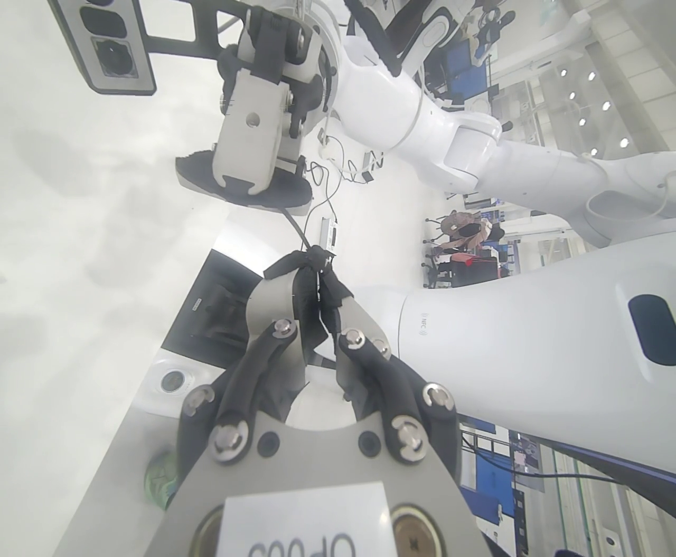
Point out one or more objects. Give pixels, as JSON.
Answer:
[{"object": "zip tie", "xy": [297, 229]}]

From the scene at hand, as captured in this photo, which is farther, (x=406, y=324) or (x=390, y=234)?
(x=390, y=234)

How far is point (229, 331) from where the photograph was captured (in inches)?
31.23

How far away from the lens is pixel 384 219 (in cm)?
267.8

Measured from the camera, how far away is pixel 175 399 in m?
0.588

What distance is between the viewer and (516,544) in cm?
346.0

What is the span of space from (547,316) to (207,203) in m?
0.493

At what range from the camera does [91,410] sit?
0.254m

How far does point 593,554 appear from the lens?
3161 mm

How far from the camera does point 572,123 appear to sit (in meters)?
4.142

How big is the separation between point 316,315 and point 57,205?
31.5cm

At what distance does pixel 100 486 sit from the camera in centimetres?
73.6

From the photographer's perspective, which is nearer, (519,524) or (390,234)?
(390,234)

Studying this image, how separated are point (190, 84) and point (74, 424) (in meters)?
0.465

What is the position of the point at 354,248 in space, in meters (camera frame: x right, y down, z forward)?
(0.258, -0.250, 2.089)

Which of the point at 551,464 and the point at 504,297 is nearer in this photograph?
the point at 504,297

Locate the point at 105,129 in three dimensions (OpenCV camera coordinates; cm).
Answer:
(-25.8, -17.3, 27.6)

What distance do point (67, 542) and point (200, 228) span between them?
3.466ft
